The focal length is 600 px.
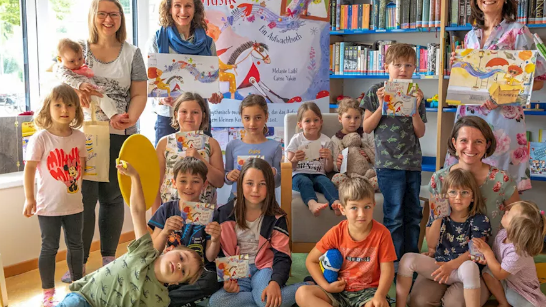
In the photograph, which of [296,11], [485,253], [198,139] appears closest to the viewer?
[485,253]

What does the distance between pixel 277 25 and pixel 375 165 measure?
4.37ft

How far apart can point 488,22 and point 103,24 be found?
2.01 m

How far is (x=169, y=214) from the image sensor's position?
9.53 feet

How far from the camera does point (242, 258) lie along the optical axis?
274cm

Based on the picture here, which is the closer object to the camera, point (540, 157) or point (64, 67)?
point (64, 67)

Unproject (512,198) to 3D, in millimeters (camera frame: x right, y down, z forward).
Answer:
(1152, 218, 2847)

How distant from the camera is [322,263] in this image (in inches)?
106

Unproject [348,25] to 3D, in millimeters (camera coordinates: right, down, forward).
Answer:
(615, -1042, 4869)

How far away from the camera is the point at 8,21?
3.73 metres

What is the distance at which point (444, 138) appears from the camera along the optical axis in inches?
178

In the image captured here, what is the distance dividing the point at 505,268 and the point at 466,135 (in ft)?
2.12

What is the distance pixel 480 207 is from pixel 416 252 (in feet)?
2.34

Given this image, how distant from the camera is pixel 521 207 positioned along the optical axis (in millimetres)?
2546

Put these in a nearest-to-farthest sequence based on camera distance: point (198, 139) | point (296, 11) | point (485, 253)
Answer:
point (485, 253), point (198, 139), point (296, 11)

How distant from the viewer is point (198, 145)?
307 cm

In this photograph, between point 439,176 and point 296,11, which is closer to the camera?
point 439,176

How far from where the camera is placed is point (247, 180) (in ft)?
9.51

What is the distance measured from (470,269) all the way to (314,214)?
1.10m

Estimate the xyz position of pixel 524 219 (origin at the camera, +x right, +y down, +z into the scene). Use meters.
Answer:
(1.06, 0.28, 2.50)

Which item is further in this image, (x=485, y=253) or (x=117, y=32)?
(x=117, y=32)

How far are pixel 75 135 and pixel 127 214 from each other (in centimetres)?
151

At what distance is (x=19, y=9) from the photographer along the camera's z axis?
380cm
